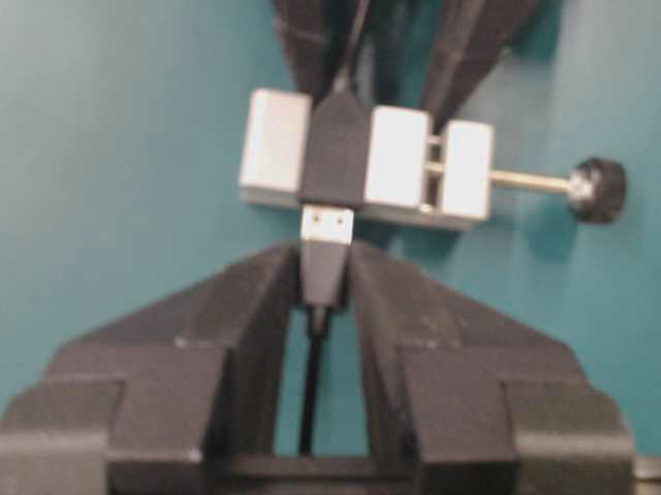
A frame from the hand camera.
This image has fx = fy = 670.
From the look of it, the spot at pixel 331,53 is 7.4 inches from the camera.
Relative to the camera, the spot at pixel 510,169 sits at a depth of 7.6 inches.
From where the picture was taken, the spot at pixel 467,238 is about 7.5 inches away.
The actual distance between the spot at pixel 138,451 and the spot at pixel 389,164 is close to 4.2 inches.
From the camera's viewpoint, the closer of the spot at pixel 239,360 and the spot at pixel 389,164 is the spot at pixel 239,360.
From the camera, the spot at pixel 421,114 is more distant than the spot at pixel 138,451 by 3.7 inches.
